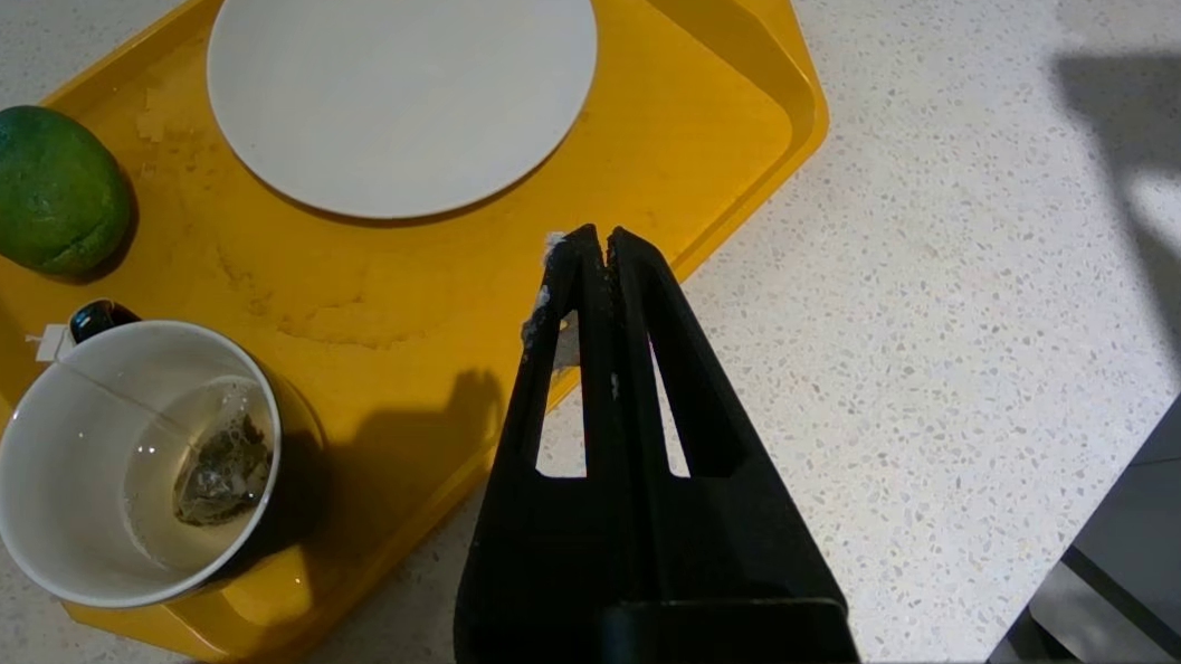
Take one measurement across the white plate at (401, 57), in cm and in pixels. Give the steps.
Actual size ≈ 20.2 cm
Endpoints: (208, 79), (596, 36)
Size in the image = √((596 - 208)² + (79 - 36)²) = 390 px
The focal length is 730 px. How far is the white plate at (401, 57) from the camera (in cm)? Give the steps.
Distance from the camera = focal length · actual size / size in the image = 730 · 20.2 / 390 = 37.8 cm
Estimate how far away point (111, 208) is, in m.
0.335
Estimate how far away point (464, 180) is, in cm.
36.1
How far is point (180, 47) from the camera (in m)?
0.405
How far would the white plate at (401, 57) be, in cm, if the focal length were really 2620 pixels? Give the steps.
Distance from the camera = focal length · actual size / size in the image = 2620 · 20.2 / 390 = 135.7 cm
